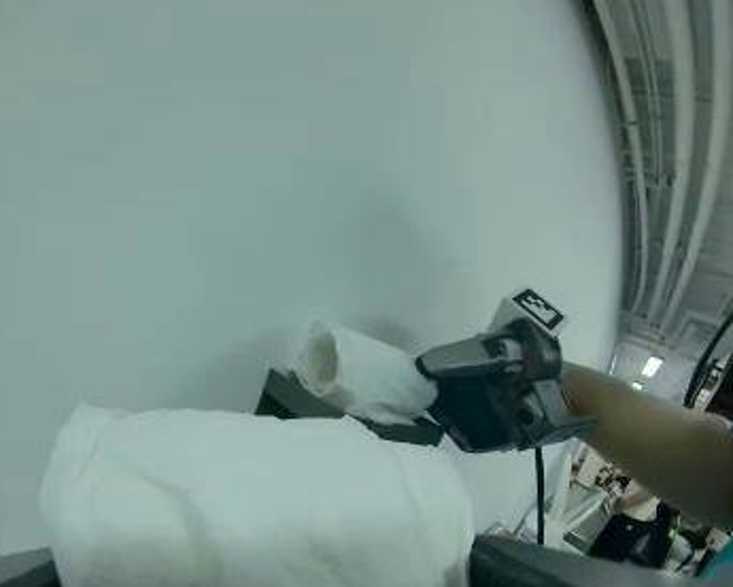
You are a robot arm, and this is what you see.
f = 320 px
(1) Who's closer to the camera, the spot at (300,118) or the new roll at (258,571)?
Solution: Pretty sure it's the new roll at (258,571).
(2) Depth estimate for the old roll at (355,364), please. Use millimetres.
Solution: Depth: 227 mm.
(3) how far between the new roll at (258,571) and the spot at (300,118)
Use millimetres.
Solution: It comes to 288 mm.
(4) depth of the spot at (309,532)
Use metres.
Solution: Roughly 0.065 m from the viewpoint.
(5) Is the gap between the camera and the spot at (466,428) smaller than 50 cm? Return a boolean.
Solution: true
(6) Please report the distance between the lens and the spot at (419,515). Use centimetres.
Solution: Around 8.2 cm.
